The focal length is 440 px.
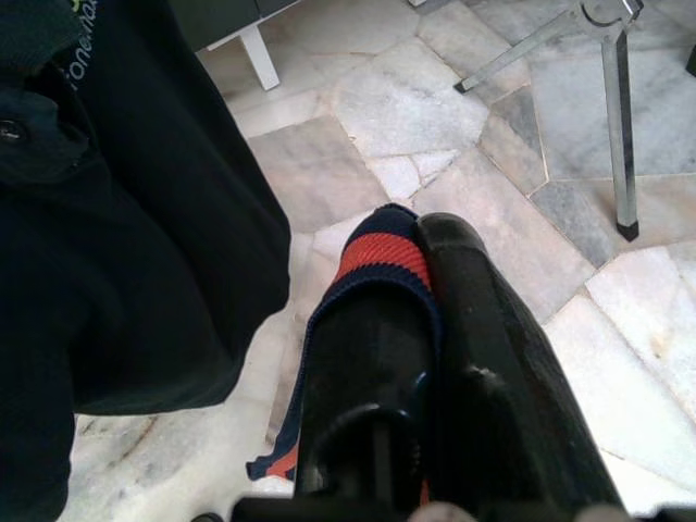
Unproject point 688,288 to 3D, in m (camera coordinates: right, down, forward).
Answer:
(0.549, 0.052, 0.703)

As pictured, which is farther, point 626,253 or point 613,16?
point 626,253

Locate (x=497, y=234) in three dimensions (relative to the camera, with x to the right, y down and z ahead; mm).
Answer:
(264, -39, 778)

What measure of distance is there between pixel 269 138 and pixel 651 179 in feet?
2.426

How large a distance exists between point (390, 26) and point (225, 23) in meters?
0.416

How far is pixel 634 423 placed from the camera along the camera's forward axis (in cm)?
64.4

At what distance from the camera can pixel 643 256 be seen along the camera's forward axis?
73.2 cm

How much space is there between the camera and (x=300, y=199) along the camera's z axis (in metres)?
0.866

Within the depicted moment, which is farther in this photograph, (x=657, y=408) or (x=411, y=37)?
(x=411, y=37)

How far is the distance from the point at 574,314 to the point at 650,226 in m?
0.214

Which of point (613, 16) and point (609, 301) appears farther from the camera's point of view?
point (609, 301)

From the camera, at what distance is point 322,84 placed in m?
0.968

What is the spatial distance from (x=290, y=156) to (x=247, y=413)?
50.6 cm

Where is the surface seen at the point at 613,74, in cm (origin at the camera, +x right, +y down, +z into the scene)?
(34.8, -23.9, 57.2)

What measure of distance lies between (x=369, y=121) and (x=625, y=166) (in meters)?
0.478

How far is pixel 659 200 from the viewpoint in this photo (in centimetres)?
76.4

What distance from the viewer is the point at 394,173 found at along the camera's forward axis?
0.856 m

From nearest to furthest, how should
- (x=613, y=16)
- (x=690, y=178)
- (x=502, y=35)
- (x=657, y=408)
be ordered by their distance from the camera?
(x=613, y=16)
(x=657, y=408)
(x=690, y=178)
(x=502, y=35)

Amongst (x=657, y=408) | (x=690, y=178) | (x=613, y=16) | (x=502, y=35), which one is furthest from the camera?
(x=502, y=35)

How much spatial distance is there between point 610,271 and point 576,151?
239 millimetres

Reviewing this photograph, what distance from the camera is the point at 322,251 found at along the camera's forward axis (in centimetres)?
81.7

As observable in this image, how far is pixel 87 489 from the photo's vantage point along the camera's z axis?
71.0cm

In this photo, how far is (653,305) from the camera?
0.701 metres
